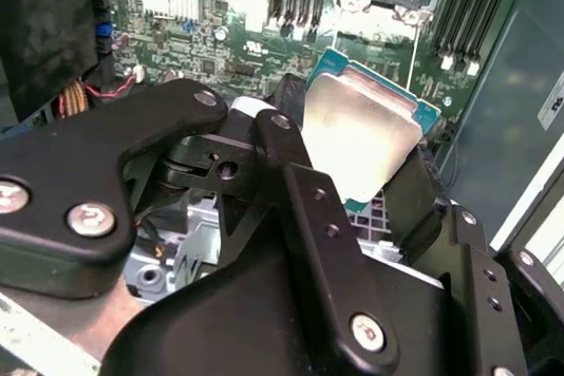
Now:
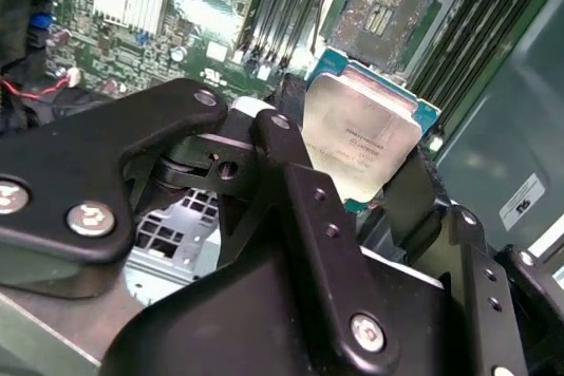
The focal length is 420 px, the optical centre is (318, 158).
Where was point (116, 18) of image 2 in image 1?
[163, 13]
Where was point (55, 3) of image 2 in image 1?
[112, 12]
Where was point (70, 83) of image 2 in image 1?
[137, 79]
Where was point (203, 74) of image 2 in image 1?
[246, 47]
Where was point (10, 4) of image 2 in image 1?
[78, 19]
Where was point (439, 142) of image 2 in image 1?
[476, 66]
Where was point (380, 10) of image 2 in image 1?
out of view
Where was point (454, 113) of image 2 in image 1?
[487, 35]
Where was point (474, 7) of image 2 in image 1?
out of view
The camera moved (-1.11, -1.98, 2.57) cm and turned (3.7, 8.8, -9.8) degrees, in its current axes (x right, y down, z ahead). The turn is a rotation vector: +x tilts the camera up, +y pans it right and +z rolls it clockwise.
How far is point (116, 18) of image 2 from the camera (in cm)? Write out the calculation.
In image 1: (163, 13)
Lens distortion: small
With the camera's turn undone = (163, 13) rotated by (-3.7, -8.8, 9.8) degrees = (116, 3)
Parallax in y = 3 - 18 = -15 px
Pixels from centre = 3 - 158 = -155 px
Depth = (focal length * move down - pixels from centre * move ahead) / parallax = (420 * (-1.98) - (-155) * 2.57) / (-15) = (-831.6 - (-398.35)) / (-15) = -433.25 / (-15) = 28.9 cm
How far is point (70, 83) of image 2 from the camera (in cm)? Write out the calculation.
In image 1: (137, 79)
Lens distortion: small
With the camera's turn undone = (137, 79) rotated by (-3.7, -8.8, 9.8) degrees = (73, 64)
Parallax in y = 64 - 83 = -19 px
Pixels from centre = 64 - 158 = -94 px
Depth = (focal length * move down - pixels from centre * move ahead) / parallax = (420 * (-1.98) - (-94) * 2.57) / (-19) = (-831.6 - (-241.58)) / (-19) = -590.02 / (-19) = 31.1 cm
